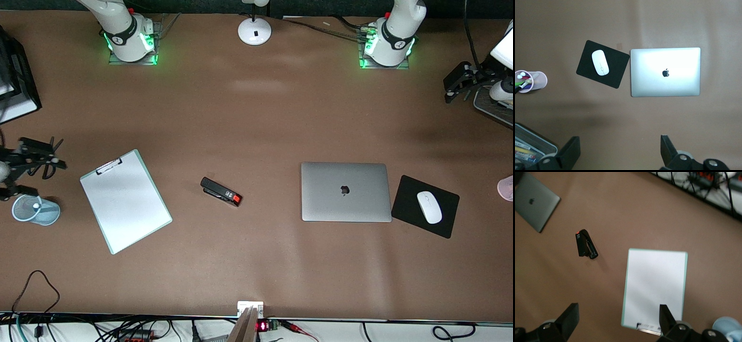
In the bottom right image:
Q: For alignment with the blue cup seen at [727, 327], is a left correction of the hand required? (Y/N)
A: N
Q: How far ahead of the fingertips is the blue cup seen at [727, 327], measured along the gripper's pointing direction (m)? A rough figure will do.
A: 0.20 meters
